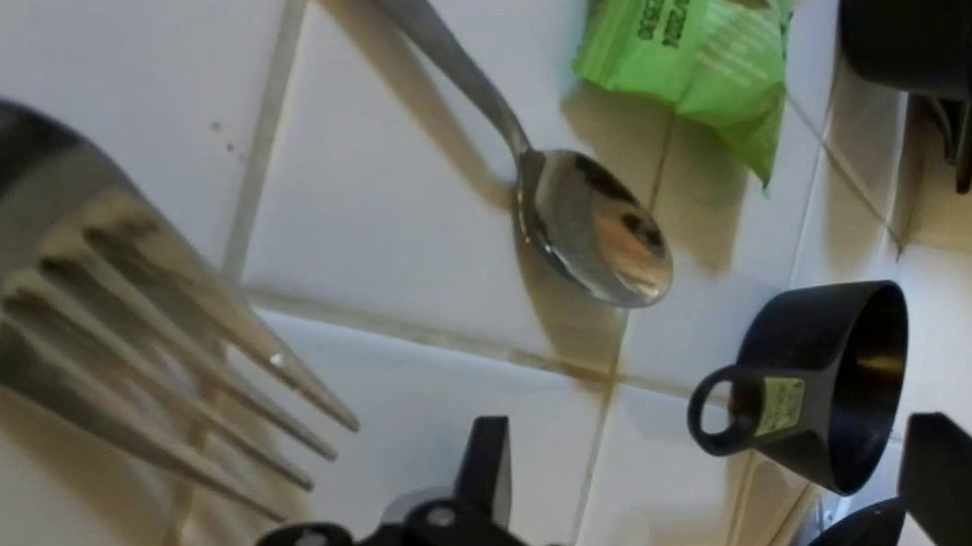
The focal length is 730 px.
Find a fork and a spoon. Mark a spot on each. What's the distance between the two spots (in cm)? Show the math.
Fork: at (78, 303), depth ≈ 9.3 cm
Spoon: at (597, 230), depth ≈ 16.4 cm
Gap in the image plane ≈ 7.2 cm
Depth gap = 16.4 − 9.3 = 7.1 cm
Distance = √(gap in the image plane² + depth gap²) = √(7.2² + 7.1²) = 10.1 cm
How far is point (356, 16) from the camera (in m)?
0.122
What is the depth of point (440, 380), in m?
0.152
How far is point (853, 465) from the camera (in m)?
0.286
